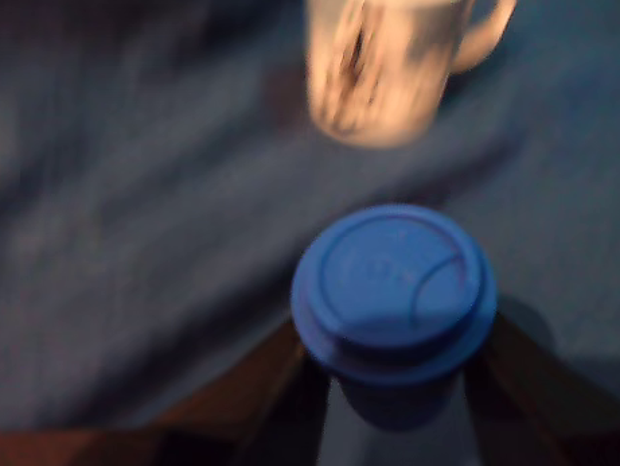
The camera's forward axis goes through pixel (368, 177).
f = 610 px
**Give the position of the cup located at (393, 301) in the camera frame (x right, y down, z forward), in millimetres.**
4, 20, 97

